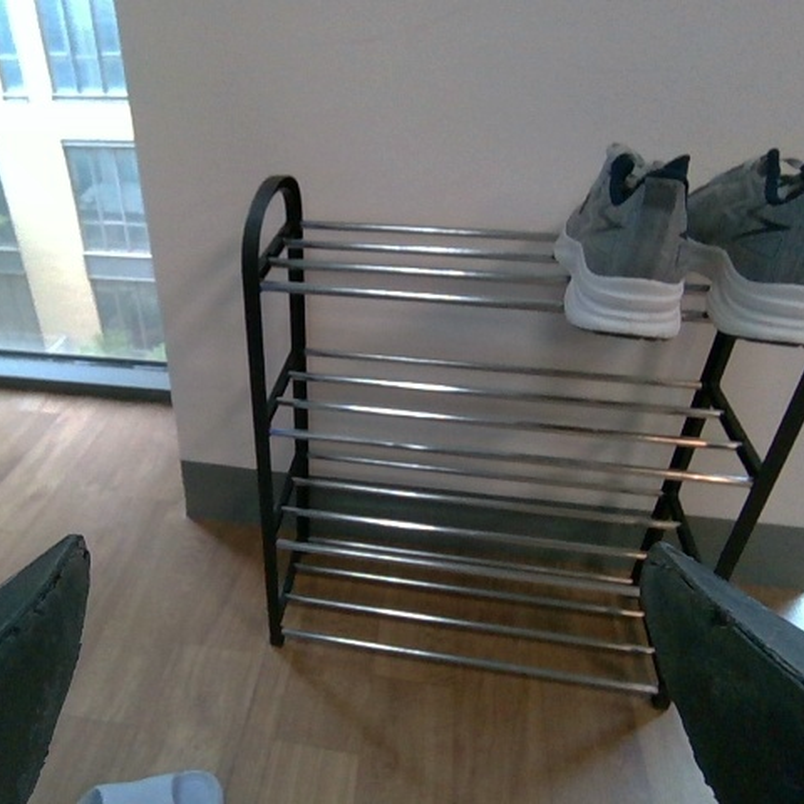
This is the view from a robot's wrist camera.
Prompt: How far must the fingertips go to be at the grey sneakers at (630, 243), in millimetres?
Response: 446mm

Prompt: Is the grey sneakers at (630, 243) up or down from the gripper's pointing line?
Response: down

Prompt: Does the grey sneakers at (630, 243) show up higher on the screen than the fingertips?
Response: yes

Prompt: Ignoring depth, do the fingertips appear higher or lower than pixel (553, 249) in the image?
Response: lower

